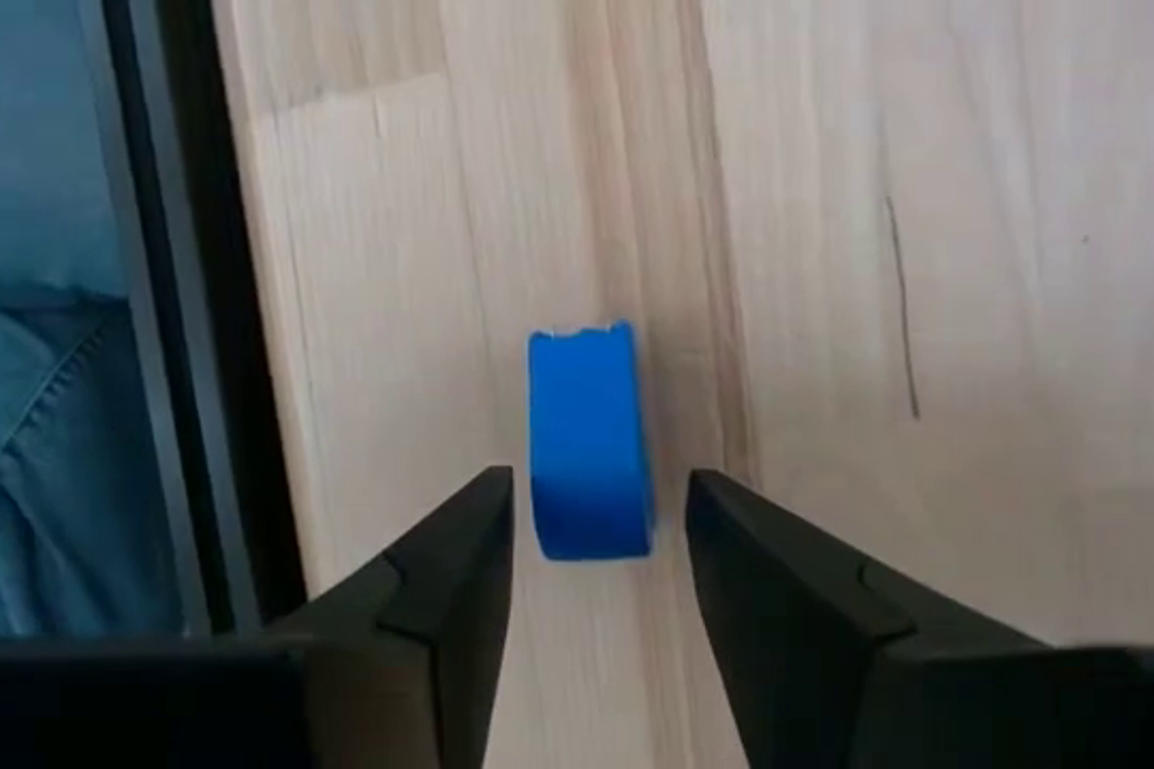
Measured along its longest side, the blue plastic stapler is about 3.5 centimetres.
Edge to edge, the blue plastic stapler spans 1.7 centimetres.
